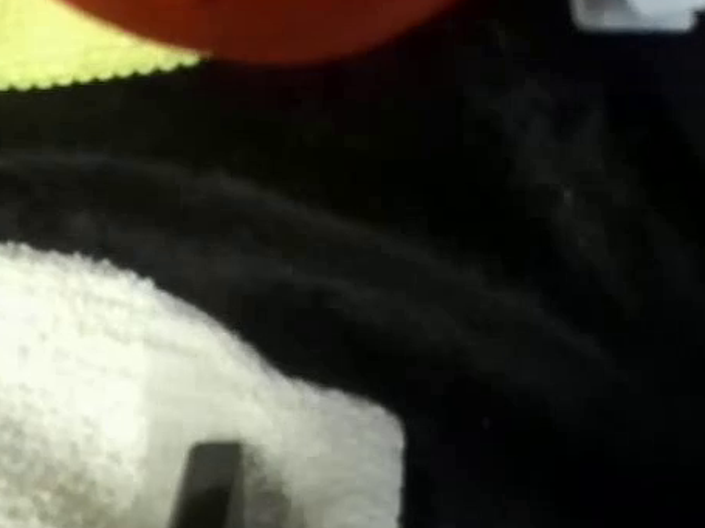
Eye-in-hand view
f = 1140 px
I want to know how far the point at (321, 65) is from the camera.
roughly 6.2 inches
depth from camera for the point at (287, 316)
roughly 6.5 inches
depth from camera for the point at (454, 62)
roughly 6.1 inches
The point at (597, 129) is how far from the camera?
roughly 6.0 inches
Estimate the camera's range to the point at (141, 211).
roughly 6.6 inches
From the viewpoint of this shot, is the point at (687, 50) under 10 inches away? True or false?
true
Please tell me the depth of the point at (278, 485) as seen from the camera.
roughly 6.2 inches
